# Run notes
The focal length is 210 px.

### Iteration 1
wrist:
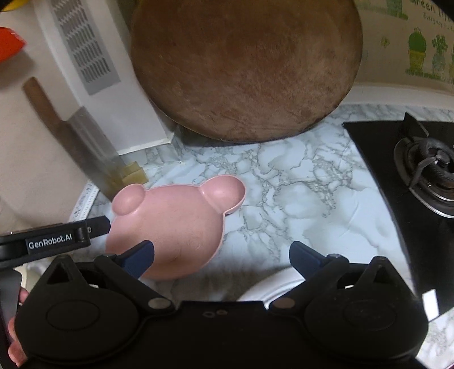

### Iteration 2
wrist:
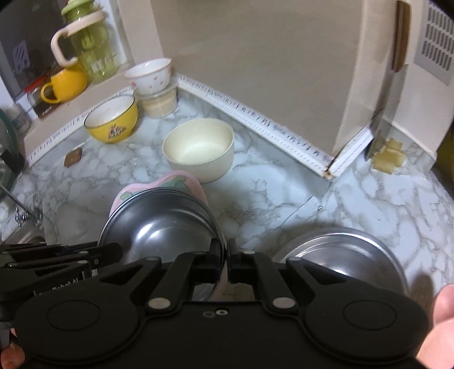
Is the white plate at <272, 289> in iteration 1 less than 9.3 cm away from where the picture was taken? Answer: no
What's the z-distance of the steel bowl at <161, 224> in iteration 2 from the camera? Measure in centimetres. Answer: 18.7
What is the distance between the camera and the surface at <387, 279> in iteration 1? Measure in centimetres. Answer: 6.3
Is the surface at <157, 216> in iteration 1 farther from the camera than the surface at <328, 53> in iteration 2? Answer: yes
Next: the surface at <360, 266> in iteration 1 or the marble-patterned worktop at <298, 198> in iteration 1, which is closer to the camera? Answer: surface at <360, 266> in iteration 1
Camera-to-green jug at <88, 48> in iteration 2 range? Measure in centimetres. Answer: 33.8
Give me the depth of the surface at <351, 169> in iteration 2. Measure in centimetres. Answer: 31.9
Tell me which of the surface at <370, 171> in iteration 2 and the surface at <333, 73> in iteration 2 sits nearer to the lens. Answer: surface at <333, 73> in iteration 2
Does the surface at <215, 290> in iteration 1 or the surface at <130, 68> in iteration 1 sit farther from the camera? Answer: surface at <130, 68> in iteration 1
